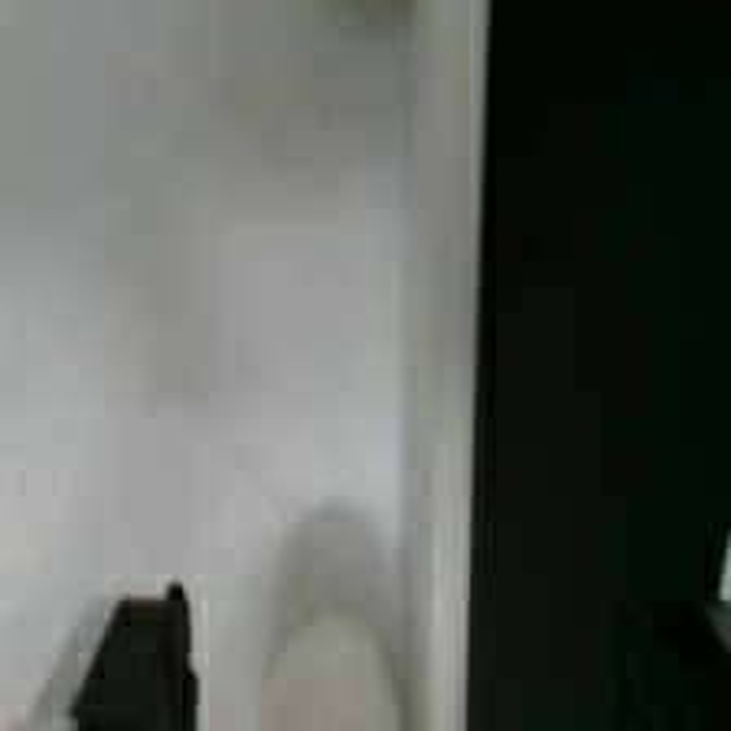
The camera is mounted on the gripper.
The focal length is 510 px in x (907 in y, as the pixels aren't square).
<question>Depth estimate for pixel (259, 236), please. Tell me briefly.</question>
<answer>Roughly 10.2 cm from the viewpoint.</answer>
<question>Looking at this photo, what's the depth of pixel (305, 517)? Tell me briefly.</question>
<answer>11.3 cm or so.</answer>
<question>In three-dimensional space, how far apart are pixel (259, 236) and pixel (673, 572)? Tell me briefly.</question>
<answer>Best guess: 13.0 cm.</answer>
<question>Are the camera and pixel (654, 517) more than 7.7 cm apart?</question>
<answer>Yes.</answer>
<question>is pixel (673, 572) more distant from the lens than pixel (409, 660)</question>
<answer>Yes.</answer>
<question>Compare the depth of pixel (510, 334) and pixel (386, 135). Which is farther? Tell me briefly.</question>
<answer>That would be pixel (510, 334).</answer>
<question>How much is the distance from pixel (409, 660) to pixel (654, 517)? Tell me briefly.</question>
<answer>About 7.9 cm.</answer>
<question>Kindly provide the distance between pixel (305, 517) and pixel (510, 334). Tell me briefly.</question>
<answer>Just about 5.8 cm.</answer>
